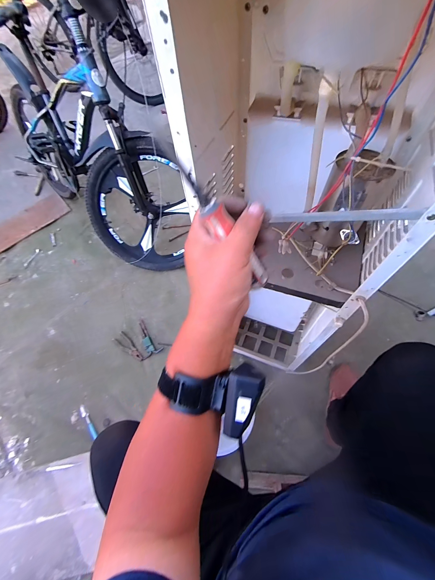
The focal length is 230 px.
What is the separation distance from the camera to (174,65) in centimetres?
20.9

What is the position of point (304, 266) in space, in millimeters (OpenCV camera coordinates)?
(165, -45, 438)

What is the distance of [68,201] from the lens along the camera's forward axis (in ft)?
4.731

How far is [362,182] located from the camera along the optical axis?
308 millimetres

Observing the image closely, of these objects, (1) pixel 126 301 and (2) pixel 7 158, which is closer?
(1) pixel 126 301

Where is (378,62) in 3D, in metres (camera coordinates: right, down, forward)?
(0.153, -0.215, 0.219)

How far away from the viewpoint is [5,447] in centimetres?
89.9

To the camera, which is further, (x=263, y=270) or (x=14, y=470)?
(x=14, y=470)

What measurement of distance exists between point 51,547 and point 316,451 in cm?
87.8

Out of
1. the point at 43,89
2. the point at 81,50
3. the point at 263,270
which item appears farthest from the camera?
the point at 43,89

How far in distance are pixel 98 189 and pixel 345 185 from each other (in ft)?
3.055

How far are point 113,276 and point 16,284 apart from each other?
542 millimetres

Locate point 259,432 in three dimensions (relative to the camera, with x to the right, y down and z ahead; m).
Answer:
(0.149, 0.500, 0.815)

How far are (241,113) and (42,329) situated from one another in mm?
1175

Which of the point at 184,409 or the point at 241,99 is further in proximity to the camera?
the point at 241,99

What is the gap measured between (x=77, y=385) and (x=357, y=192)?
112.5 cm

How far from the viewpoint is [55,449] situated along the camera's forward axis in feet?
2.765

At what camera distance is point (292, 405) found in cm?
79.9

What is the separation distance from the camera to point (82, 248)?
1.279 metres

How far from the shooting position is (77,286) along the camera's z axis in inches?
45.42

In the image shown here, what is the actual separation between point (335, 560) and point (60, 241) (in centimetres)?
158.7

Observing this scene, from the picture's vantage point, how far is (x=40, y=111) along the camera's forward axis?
102.1cm

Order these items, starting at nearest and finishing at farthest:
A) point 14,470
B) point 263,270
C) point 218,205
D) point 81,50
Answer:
point 218,205 < point 263,270 < point 81,50 < point 14,470
